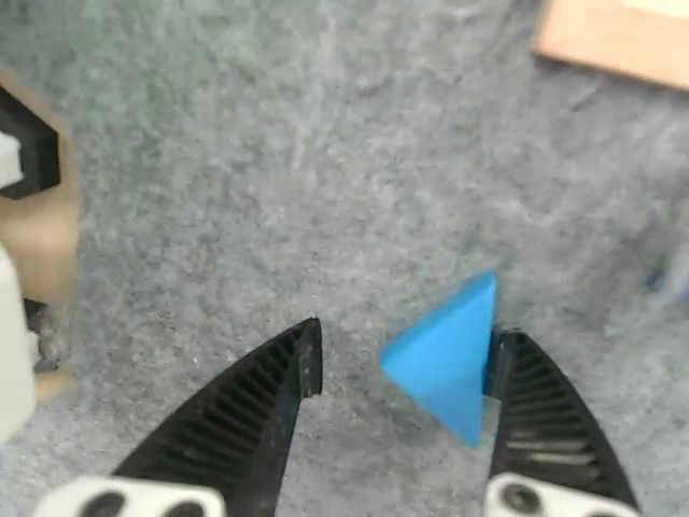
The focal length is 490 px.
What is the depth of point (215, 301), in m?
0.12
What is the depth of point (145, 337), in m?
0.13
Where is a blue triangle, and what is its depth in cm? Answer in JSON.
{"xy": [447, 361], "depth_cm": 11.9}
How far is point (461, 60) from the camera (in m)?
0.10
